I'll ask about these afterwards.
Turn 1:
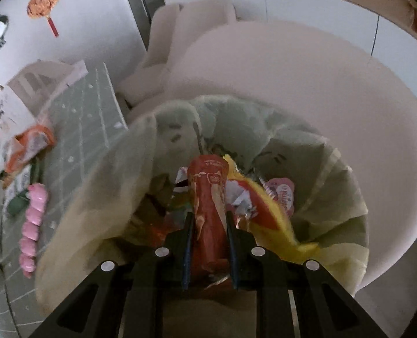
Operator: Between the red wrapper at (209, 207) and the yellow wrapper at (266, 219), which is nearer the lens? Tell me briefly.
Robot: The red wrapper, it seems.
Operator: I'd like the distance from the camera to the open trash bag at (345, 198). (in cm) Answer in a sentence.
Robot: The depth is 11.5 cm.
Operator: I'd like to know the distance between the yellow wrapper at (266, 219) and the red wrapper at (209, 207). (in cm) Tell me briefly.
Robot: Somewhere around 5.2 cm.
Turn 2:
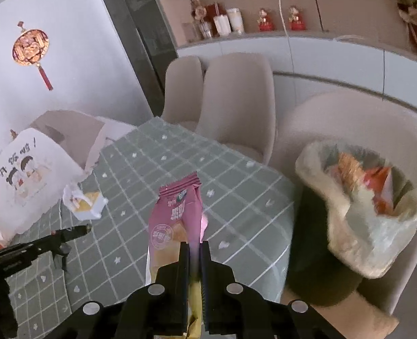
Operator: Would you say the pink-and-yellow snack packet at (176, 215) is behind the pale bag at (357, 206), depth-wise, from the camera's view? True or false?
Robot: False.
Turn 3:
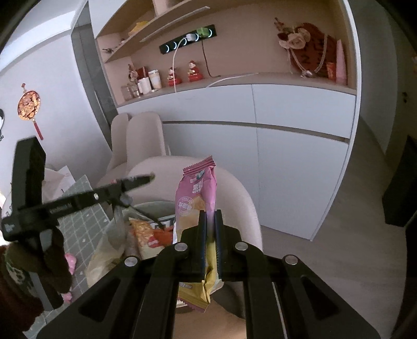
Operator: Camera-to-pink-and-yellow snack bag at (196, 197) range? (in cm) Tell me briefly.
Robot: 13.7 cm.
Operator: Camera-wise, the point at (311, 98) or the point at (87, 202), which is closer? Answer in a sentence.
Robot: The point at (87, 202) is nearer the lens.
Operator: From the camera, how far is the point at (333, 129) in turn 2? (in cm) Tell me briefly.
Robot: 34.5 cm from the camera.
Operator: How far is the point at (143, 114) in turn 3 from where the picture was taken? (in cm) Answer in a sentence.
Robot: The camera is 84.1 cm from the point at (143, 114) in turn 3.
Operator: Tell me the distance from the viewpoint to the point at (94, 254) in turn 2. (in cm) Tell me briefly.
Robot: Roughly 31.4 cm from the viewpoint.
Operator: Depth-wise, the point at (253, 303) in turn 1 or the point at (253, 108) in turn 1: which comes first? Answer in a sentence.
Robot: It looks like the point at (253, 303) in turn 1 is nearer.
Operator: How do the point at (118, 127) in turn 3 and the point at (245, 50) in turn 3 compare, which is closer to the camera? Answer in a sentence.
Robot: The point at (245, 50) in turn 3 is the nearer one.
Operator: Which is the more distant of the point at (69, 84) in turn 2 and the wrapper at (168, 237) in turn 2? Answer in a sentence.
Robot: It's the point at (69, 84) in turn 2.
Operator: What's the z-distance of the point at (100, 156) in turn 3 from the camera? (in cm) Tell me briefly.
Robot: Somewhere near 193.4 cm.
